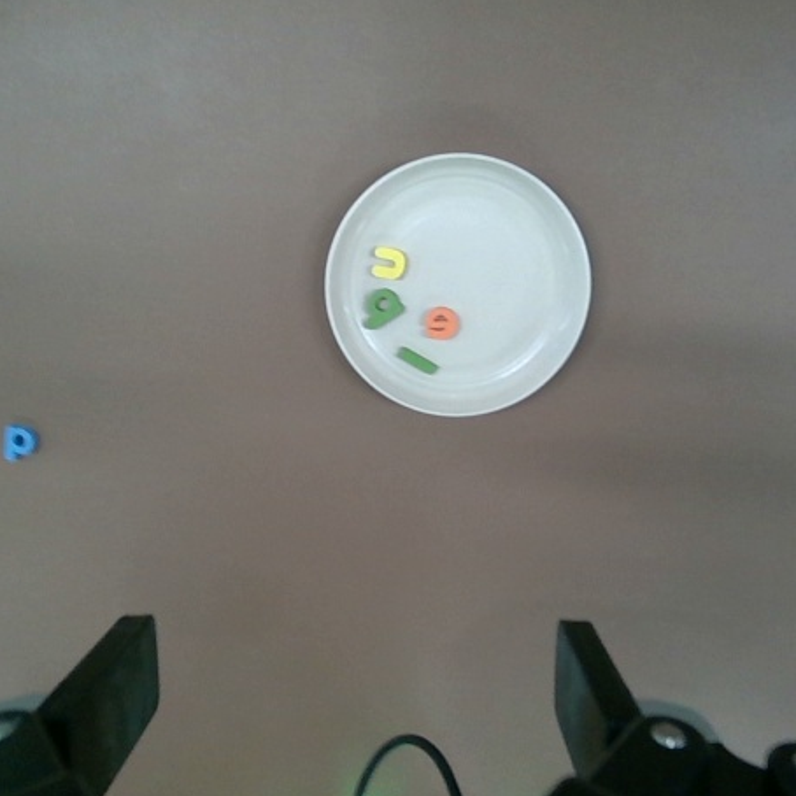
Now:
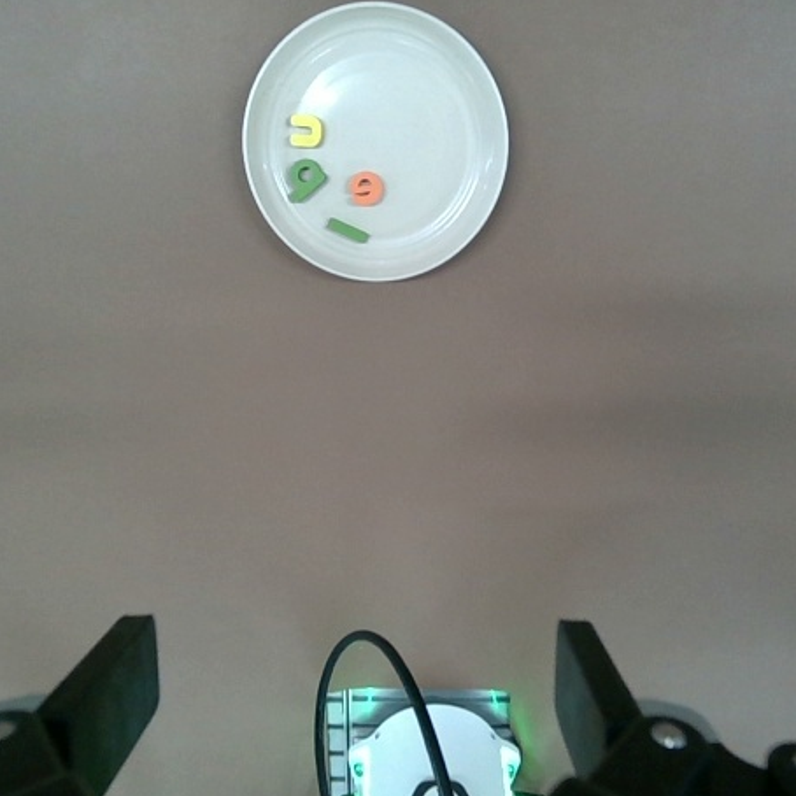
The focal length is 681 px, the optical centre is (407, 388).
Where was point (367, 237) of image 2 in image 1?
[436, 369]
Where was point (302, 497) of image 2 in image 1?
[338, 609]
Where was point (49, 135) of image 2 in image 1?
[140, 240]
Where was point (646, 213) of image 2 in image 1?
[719, 374]
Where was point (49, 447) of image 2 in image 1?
[96, 531]
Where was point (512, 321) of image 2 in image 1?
[572, 464]
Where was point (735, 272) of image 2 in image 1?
out of view
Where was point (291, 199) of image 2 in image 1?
[365, 324]
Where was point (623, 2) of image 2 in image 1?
[717, 172]
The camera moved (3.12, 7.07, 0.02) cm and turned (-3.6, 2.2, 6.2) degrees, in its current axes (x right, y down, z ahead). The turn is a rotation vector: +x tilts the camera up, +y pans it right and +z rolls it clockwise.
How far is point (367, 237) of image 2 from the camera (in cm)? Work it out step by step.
Match in image 1: (436, 369)
Lens distortion: small
Corrected for the turn = (436, 369) rotated by (3.6, -2.2, -6.2) degrees = (405, 325)
Shift in y = 325 - 237 = 88 px
Pixels from centre = 325 - 388 = -63 px
Depth = (focal length · move down - pixels from centre · move ahead) / shift = (681 · 7.07 - (-63) · 0.02) / 88 = (4814.67 - (-1.26)) / 88 = 4815.93 / 88 = 54.7 cm
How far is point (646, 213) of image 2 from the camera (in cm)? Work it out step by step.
Match in image 1: (719, 374)
Lens distortion: small
Corrected for the turn = (719, 374) rotated by (3.6, -2.2, -6.2) degrees = (684, 300)
Shift in y = 300 - 213 = 87 px
Pixels from centre = 300 - 388 = -88 px
Depth = (focal length · move down - pixels from centre · move ahead) / shift = (681 · 7.07 - (-88) · 0.02) / 87 = (4814.67 - (-1.76)) / 87 = 4816.43 / 87 = 55.4 cm
